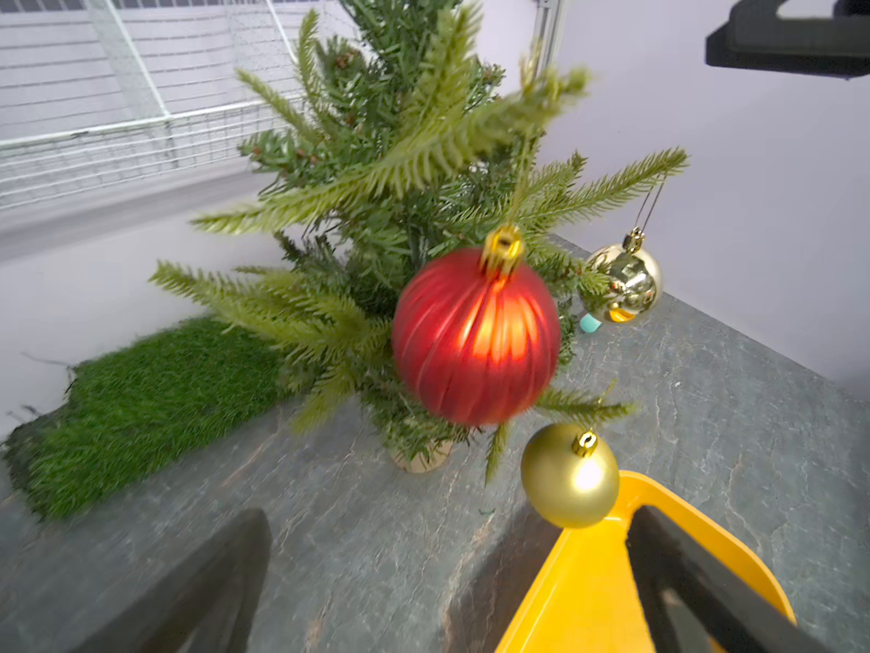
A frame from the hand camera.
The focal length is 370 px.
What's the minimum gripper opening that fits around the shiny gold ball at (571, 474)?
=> 0.053 metres
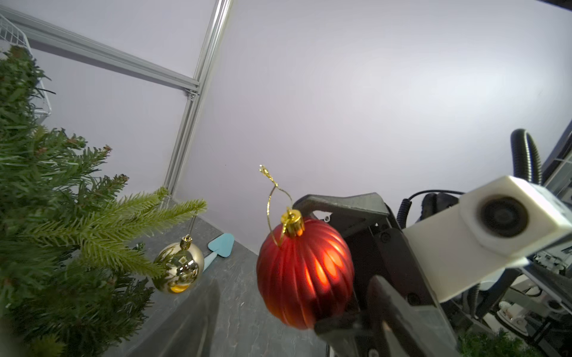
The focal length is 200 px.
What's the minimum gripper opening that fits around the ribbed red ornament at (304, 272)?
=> 0.047 metres
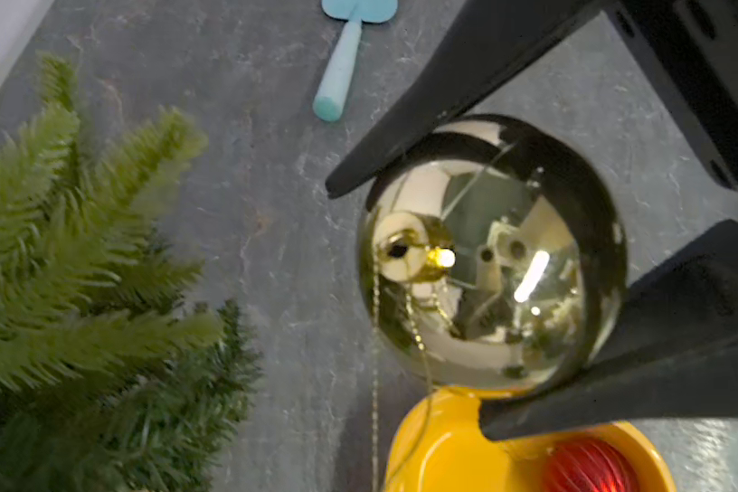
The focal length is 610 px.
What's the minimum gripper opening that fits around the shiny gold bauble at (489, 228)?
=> 0.048 metres
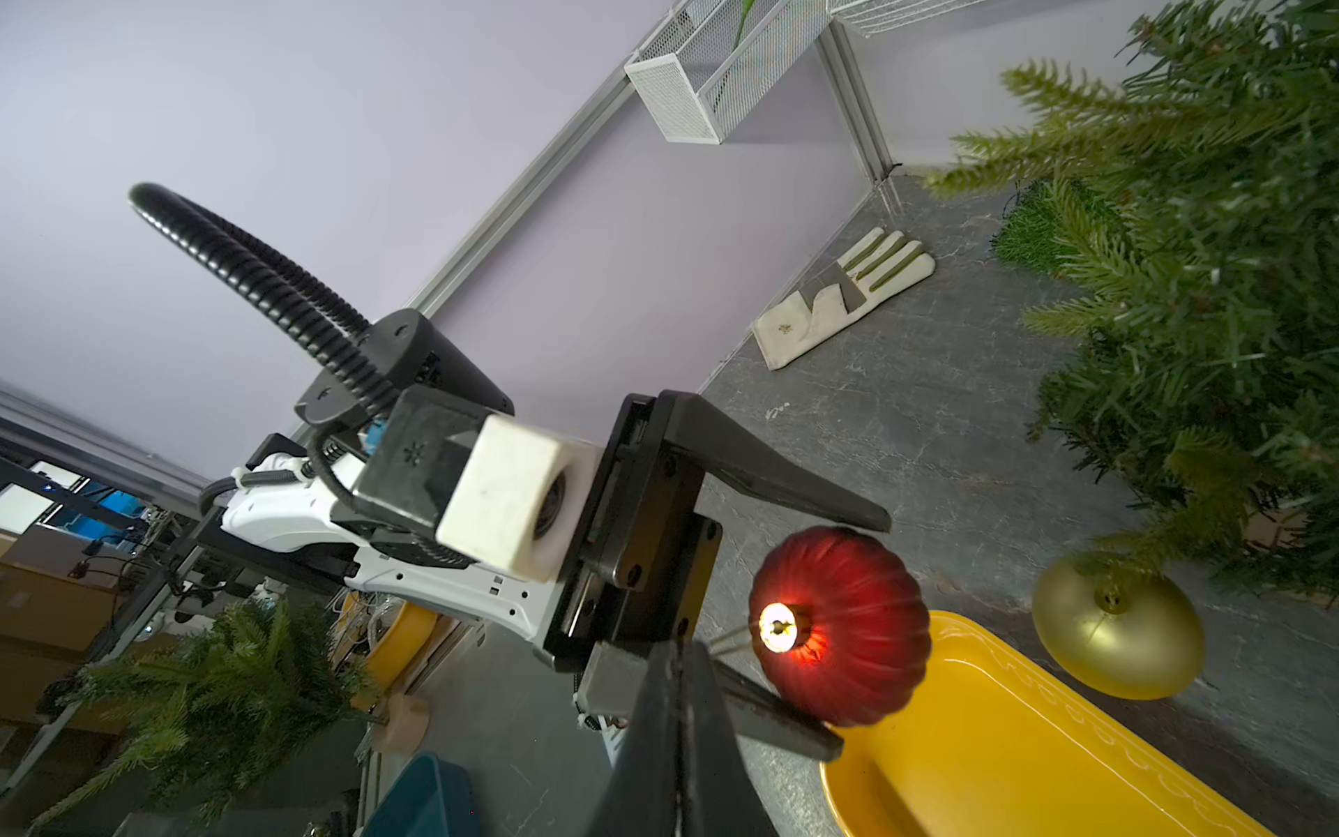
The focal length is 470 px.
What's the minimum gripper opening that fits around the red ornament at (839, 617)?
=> 0.050 metres
